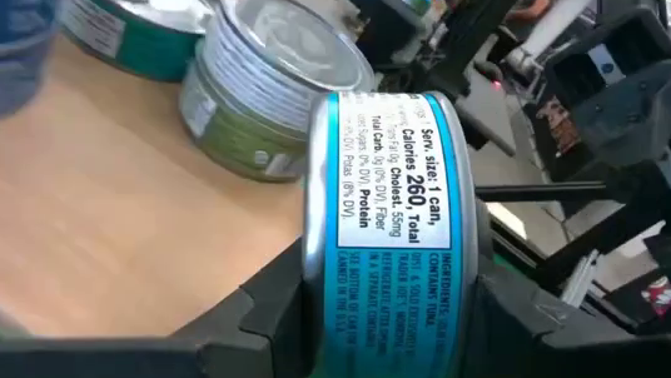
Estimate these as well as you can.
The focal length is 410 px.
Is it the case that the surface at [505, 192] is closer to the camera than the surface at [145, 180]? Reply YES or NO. NO
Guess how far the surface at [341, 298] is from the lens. 77 mm
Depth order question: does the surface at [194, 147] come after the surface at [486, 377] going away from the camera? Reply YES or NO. YES
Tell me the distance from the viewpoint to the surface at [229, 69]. 176 mm
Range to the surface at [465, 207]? 79 mm
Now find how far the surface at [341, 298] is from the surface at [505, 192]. 601 mm
